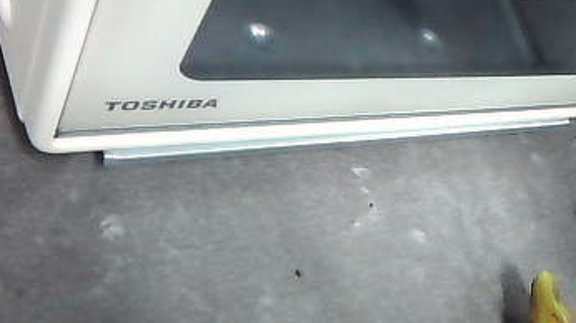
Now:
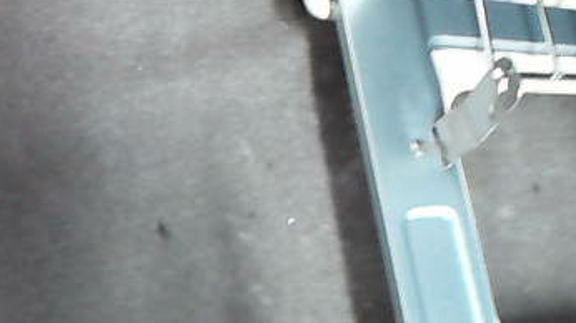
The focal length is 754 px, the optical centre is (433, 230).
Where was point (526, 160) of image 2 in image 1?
[287, 248]
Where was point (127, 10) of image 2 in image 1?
out of view
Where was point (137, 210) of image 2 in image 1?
out of view
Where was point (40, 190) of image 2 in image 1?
out of view
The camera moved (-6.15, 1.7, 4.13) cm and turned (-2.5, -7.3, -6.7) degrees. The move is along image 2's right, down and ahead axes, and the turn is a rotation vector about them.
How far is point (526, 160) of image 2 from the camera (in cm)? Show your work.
In image 1: (287, 248)
Lens distortion: small
Without the rotation = (287, 248) rotated by (2.5, 7.3, 6.7) degrees = (385, 204)
Parallax in x = 385 - 526 = -141 px
Pixels from centre = 385 - 433 = -48 px
Depth = (focal length * move right - pixels from centre * move ahead) / parallax = (754 * (-6.15) - (-48) * 4.13) / (-141) = (-4637.1 - (-198.24)) / (-141) = -4438.86 / (-141) = 31.5 cm
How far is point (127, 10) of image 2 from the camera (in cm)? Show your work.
In image 1: out of view, so can't triangulate
Depth by eye: about 25.2 cm
